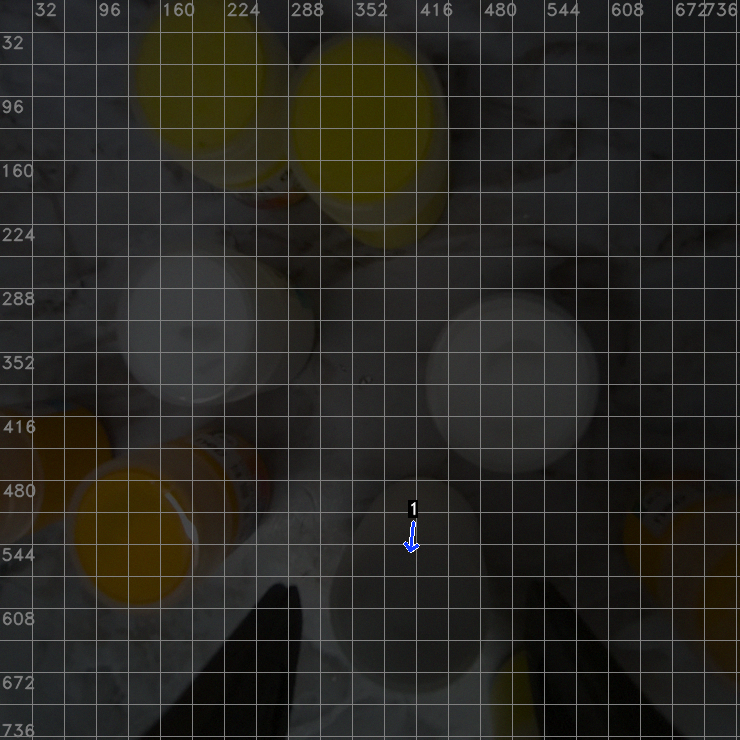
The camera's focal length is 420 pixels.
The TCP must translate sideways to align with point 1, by 0.1 centimetres left.
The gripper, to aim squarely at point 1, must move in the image up.
